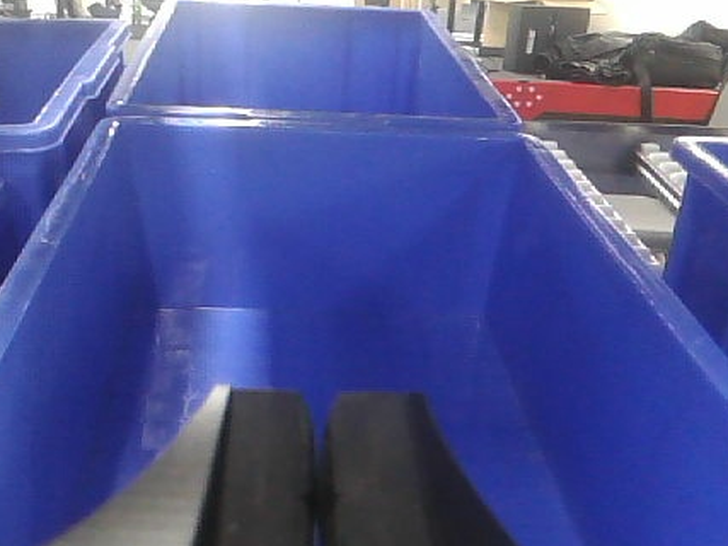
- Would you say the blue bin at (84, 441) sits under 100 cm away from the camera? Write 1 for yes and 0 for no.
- 1
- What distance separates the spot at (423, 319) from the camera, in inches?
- Around 28.5 in
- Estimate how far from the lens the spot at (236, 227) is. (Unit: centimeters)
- Around 67.4 cm
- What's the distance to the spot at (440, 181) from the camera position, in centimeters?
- Around 68.3 cm
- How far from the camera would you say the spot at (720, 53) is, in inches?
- Around 110.5 in
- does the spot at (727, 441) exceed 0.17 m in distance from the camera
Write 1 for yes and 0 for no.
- 1
